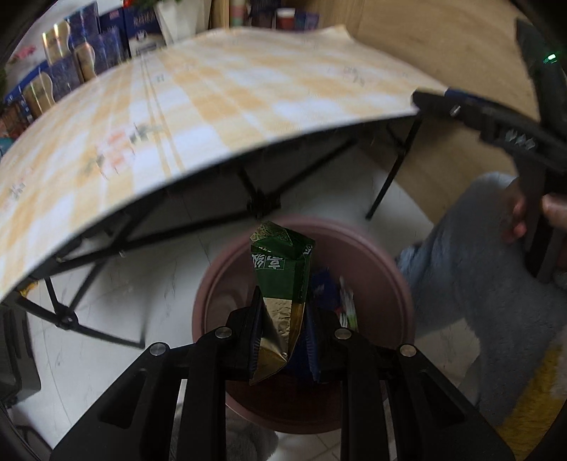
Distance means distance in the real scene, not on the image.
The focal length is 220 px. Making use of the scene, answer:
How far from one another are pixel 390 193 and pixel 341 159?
25.6 cm

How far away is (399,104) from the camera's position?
18.2 cm

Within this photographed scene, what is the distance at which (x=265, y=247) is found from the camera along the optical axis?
12.1 cm

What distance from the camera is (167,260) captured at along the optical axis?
23.07 inches

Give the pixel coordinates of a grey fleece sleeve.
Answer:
(471, 270)

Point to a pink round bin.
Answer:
(390, 284)

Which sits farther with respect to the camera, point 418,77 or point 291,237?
point 418,77

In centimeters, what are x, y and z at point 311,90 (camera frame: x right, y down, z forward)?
(2.7, -13.2, 16.7)

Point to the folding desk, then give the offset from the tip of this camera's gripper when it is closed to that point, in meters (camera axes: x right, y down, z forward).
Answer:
[213,106], offset (-0.052, -0.133, 0.009)

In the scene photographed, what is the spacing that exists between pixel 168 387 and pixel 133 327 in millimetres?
604

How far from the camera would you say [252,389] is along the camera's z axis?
21.8cm

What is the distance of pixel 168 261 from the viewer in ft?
1.919

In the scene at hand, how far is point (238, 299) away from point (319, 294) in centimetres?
12.0

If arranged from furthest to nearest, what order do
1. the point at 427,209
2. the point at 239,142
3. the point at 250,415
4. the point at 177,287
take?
the point at 427,209 → the point at 177,287 → the point at 250,415 → the point at 239,142

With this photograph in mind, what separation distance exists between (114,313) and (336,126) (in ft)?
2.328

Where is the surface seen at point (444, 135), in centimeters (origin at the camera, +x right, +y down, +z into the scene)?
(55.1, -33.9, 52.8)

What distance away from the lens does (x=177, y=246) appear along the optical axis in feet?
2.003

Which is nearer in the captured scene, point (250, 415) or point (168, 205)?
point (250, 415)

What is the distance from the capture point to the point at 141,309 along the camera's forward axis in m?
0.502

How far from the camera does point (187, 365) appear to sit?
0.213 feet
